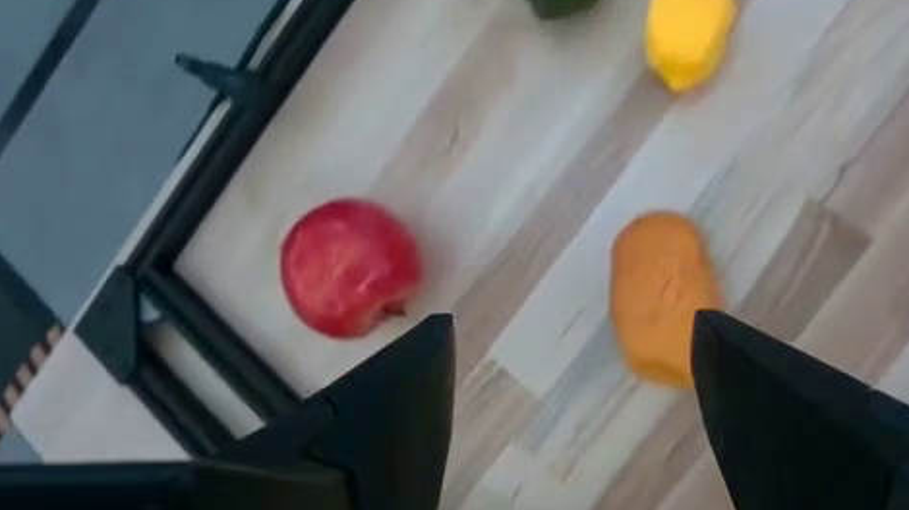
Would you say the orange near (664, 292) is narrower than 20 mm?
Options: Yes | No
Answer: No
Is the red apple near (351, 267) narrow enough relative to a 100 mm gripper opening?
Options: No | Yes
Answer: Yes
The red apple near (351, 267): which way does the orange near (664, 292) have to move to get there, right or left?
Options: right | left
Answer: left
